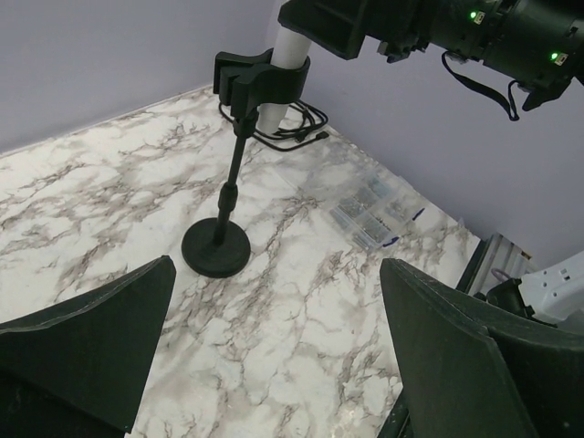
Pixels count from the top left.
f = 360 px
### How much deeper does point (179, 141) sit in the image than point (193, 271)? A rough figure will do.
16 cm

### How much deeper does point (557, 285) sit in the image than point (318, 35)? A rough figure will do.
20 cm

### Depth to point (162, 236), please. A rough figure will do.
57 cm

### I'd like the distance from the camera to point (50, 67). A rough figure will do.
55 cm

### Could you check if point (39, 248) is closer to the camera than 30 cm? Reply YES or NO.
NO

### I need the actual distance from point (318, 35) to point (162, 236), not the on-screen one. A rough figure will do.
41 cm

